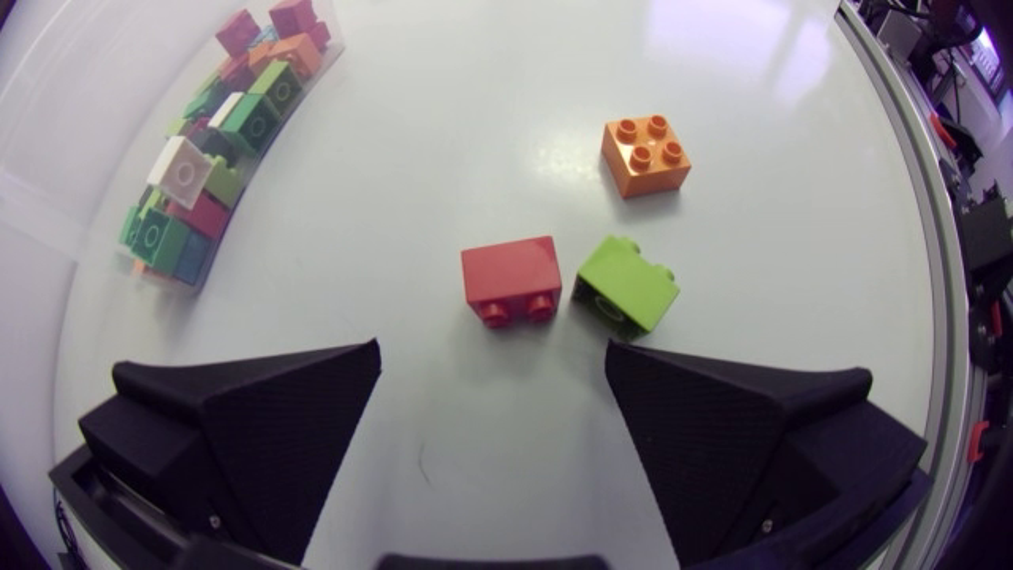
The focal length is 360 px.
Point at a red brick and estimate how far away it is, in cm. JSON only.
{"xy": [513, 281], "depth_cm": 11.7}
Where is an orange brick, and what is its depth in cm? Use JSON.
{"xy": [648, 155], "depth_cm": 13.9}
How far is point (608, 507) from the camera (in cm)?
11.0
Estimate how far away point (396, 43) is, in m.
0.228
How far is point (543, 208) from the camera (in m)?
0.160
